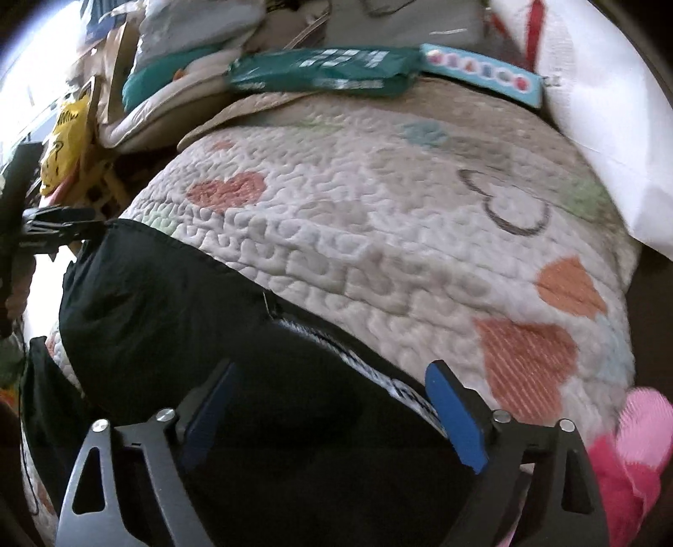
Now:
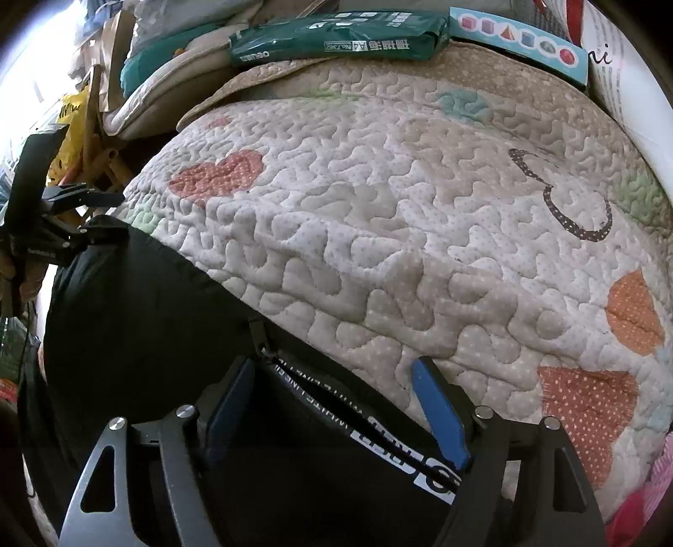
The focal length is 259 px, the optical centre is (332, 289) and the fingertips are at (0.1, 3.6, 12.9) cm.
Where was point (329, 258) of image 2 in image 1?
[320, 248]
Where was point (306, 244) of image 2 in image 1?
[304, 240]
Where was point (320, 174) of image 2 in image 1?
[311, 193]
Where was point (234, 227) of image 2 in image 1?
[248, 230]
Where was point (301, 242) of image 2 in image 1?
[301, 239]
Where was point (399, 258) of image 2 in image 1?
[367, 247]
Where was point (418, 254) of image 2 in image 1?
[380, 244]
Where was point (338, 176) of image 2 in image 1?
[324, 195]
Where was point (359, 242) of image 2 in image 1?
[341, 237]
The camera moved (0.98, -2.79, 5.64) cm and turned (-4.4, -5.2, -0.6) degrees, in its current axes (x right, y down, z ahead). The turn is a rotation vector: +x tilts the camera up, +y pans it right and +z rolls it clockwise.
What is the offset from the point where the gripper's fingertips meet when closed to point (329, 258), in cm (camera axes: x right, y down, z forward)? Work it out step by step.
In image 1: (320, 248)
Lens distortion: small
Corrected for the turn = (320, 248) rotated by (4.4, 5.2, 0.6) degrees = (344, 227)
Disparity in y = 227 - 258 = -31 px
Pixels from centre = 227 - 289 = -62 px
Depth = (focal length * move down - pixels from centre * move ahead) / disparity = (259 * (-2.79) - (-62) * 5.64) / (-31) = (-722.61 - (-349.68)) / (-31) = -372.93 / (-31) = 12.0 cm
Right of the camera = (x - centre x) * depth / focal length = (329 - 332) * 12.0 / 259 = -0.1 cm
Down from the camera = (y - centre y) * depth / focal length = (258 - 289) * 12.0 / 259 = -1.4 cm
Offset = (right, down, depth) - fingertips = (-0.1, -1.4, 12.0) - (0.1, 3.6, 12.9) = (-0.2, -5.0, -0.9) cm
If I closed now, would that point be between the fingertips? no
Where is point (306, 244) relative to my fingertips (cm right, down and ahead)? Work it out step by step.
In image 1: (304, 240)
Lens distortion: small
Corrected for the turn = (304, 240) rotated by (4.4, 5.2, 0.6) degrees = (328, 219)
Disparity in y = 219 - 244 = -25 px
Pixels from centre = 219 - 289 = -70 px
Depth = (focal length * move down - pixels from centre * move ahead) / disparity = (259 * (-2.79) - (-70) * 5.64) / (-25) = (-722.61 - (-394.8)) / (-25) = -327.81 / (-25) = 13.1 cm
Right of the camera = (x - centre x) * depth / focal length = (306 - 332) * 13.1 / 259 = -1.3 cm
Down from the camera = (y - centre y) * depth / focal length = (244 - 289) * 13.1 / 259 = -2.3 cm
Offset = (right, down, depth) - fingertips = (-1.3, -2.3, 13.1) - (0.1, 3.6, 12.9) = (-1.4, -5.9, 0.2) cm
If I closed now, would that point be between the fingertips? no
